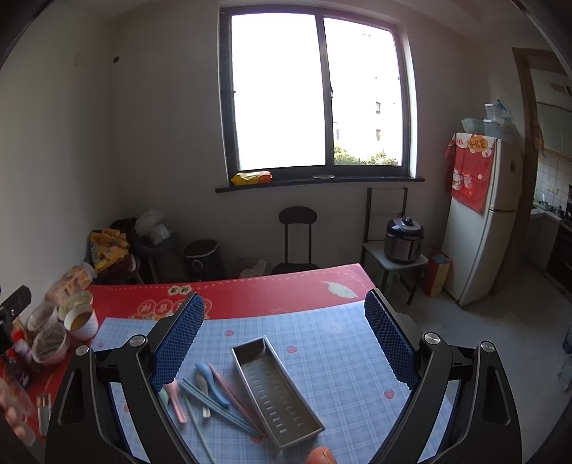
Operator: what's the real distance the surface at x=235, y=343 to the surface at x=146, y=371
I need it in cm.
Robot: 53.6 cm
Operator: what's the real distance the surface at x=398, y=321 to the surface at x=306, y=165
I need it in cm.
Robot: 152.4 cm
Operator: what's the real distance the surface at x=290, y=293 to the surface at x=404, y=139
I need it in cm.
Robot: 157.3 cm
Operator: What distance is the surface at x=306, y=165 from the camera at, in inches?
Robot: 59.1 in
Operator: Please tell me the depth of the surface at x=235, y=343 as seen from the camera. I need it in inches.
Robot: 21.1 in
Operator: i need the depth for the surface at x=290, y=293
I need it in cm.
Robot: 71.9 cm
